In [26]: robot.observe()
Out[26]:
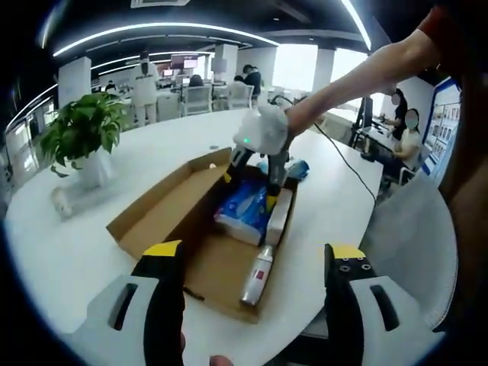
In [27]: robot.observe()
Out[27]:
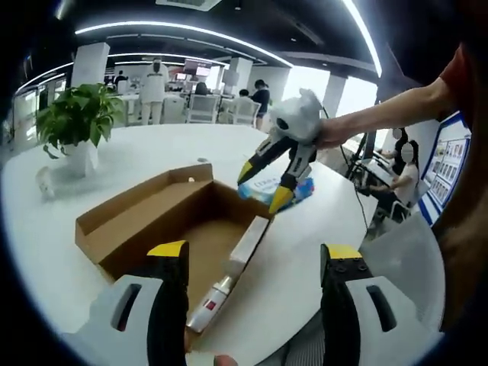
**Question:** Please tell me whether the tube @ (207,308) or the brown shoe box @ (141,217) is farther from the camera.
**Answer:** The brown shoe box

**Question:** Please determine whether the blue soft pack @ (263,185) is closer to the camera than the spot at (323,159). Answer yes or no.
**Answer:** Yes

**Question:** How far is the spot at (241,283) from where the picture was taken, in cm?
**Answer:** Around 24.2 centimetres

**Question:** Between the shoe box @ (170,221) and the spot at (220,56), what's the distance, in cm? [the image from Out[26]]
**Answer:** Around 699.1 centimetres

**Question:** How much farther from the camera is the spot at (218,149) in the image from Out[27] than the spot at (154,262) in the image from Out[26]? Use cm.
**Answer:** 68.2 centimetres

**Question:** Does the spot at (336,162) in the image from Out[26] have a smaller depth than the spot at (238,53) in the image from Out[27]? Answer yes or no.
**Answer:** Yes

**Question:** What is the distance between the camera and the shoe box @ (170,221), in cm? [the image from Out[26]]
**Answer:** Around 23.0 centimetres

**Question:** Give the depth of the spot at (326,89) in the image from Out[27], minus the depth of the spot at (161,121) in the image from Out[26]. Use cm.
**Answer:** 179.9 centimetres

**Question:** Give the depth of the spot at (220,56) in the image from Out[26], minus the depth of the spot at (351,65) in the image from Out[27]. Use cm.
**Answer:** 187.9 centimetres

